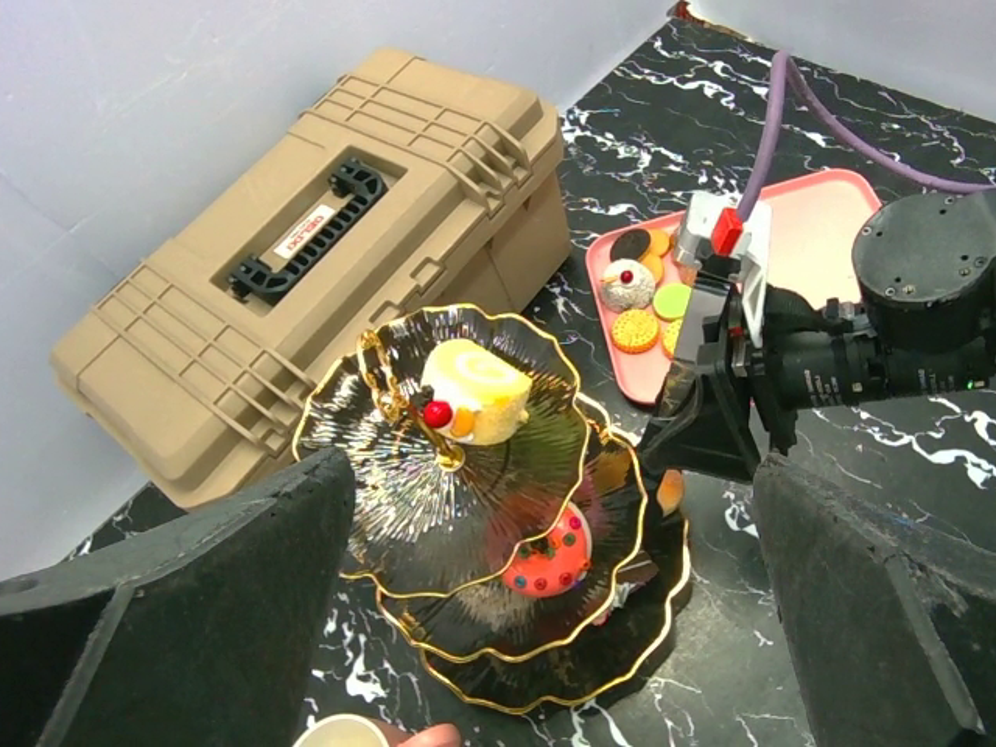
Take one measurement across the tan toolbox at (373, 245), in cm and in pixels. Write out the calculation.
True size ≈ 42.5 cm
Edges: (138, 463), (535, 97)
Apparent size = √((535 − 138)² + (463 − 97)²) = 540 px
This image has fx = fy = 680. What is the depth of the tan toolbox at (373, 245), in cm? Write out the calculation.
Depth = focal length × true size / apparent size = 680 × 42.5 / 540 = 53.5 cm
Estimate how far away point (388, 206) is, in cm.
53.6
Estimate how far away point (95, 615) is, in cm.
6.7
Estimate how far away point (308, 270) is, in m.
0.53
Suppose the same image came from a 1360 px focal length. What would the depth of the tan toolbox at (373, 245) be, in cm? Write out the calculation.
Depth = focal length × true size / apparent size = 1360 × 42.5 / 540 = 107.0 cm
